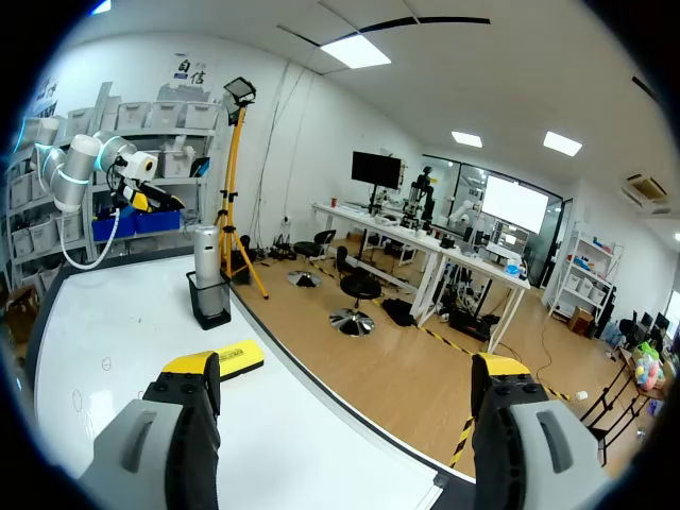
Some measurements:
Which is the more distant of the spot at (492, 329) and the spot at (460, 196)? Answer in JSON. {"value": "spot at (460, 196)"}
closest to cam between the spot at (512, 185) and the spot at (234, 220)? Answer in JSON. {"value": "spot at (512, 185)"}
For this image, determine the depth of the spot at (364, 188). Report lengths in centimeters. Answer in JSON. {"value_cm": 404}
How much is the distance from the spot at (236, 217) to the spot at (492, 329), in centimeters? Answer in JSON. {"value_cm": 319}
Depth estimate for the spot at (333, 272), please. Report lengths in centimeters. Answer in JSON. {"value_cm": 267}
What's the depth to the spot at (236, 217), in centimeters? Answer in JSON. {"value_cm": 241}
